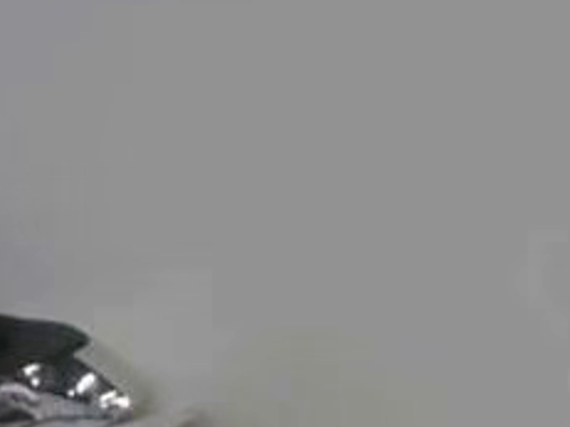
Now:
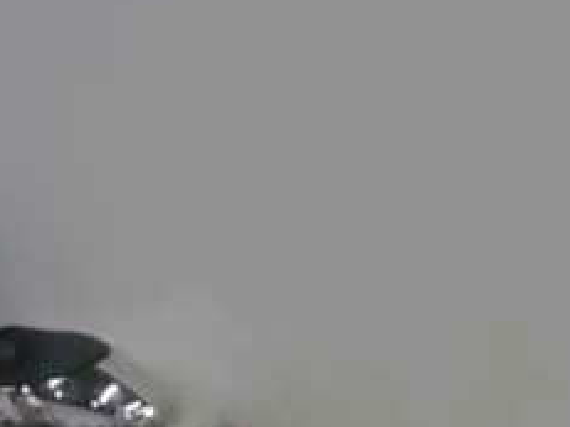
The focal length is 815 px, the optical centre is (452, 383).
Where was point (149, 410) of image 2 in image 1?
[124, 400]
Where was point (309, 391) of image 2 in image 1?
[284, 387]
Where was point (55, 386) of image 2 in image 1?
[31, 373]
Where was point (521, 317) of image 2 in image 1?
[494, 321]
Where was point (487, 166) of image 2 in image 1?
[465, 174]
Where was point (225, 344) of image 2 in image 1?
[203, 339]
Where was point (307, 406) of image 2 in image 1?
[281, 402]
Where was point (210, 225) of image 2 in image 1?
[193, 222]
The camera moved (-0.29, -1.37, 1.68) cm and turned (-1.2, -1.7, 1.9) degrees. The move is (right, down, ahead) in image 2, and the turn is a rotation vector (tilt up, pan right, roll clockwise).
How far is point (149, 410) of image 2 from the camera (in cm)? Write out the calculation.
Match in image 1: (124, 400)
Lens distortion: small
With the camera's turn undone = (124, 400) rotated by (1.2, 1.7, -1.9) degrees = (152, 393)
Parallax in y = 393 - 410 = -17 px
Pixels from centre = 393 - 383 = 10 px
Depth = (focal length · move down - pixels from centre · move ahead) / parallax = (815 · (-1.37) - 10 · 1.68) / (-17) = (-1116.55 - 16.8) / (-17) = -1133.35 / (-17) = 66.7 cm
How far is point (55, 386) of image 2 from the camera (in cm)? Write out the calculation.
Match in image 1: (31, 373)
Lens distortion: small
With the camera's turn undone = (31, 373) rotated by (1.2, 1.7, -1.9) degrees = (61, 370)
Parallax in y = 370 - 386 = -16 px
Pixels from centre = 370 - 383 = -13 px
Depth = (focal length · move down - pixels from centre · move ahead) / parallax = (815 · (-1.37) - (-13) · 1.68) / (-16) = (-1116.55 - (-21.84)) / (-16) = -1094.71 / (-16) = 68.4 cm
